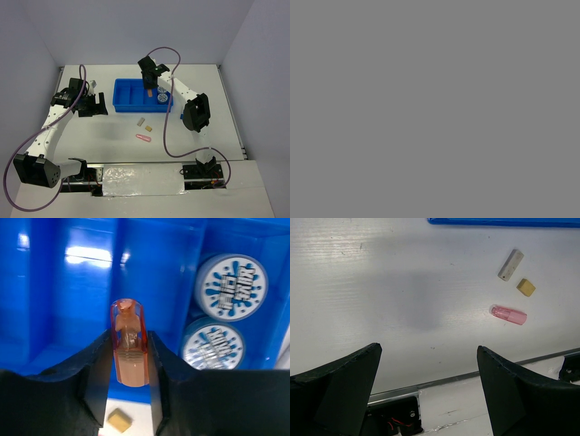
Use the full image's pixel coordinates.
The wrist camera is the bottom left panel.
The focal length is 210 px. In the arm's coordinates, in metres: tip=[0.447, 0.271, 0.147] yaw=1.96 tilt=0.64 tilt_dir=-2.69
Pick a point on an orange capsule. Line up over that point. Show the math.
Orange capsule: pixel (129, 341)
Going straight down, the gripper lands at: (129, 334)
Error right in the picture ≈ 0.001 m
Error up in the picture ≈ 0.000 m
Picture right, in the arm's axes = (cos(yaw), sin(yaw)) = (cos(1.96), sin(1.96)) = (-0.379, 0.925)
Picture up, in the arm's axes = (-sin(yaw), cos(yaw)) = (-0.925, -0.379)
Move = error right · picture right + error up · picture up = 0.001 · (-0.379, 0.925) + 0.000 · (-0.925, -0.379) = (0.000, 0.001) m
Target = tip + move = (0.447, 0.271) + (0.000, 0.001) = (0.447, 0.272) m
Distance to move = √(0.000² + 0.001²) = 0.001 m
Lined up before the move (within 0.02 m)? 0.001 < 0.02, so yes
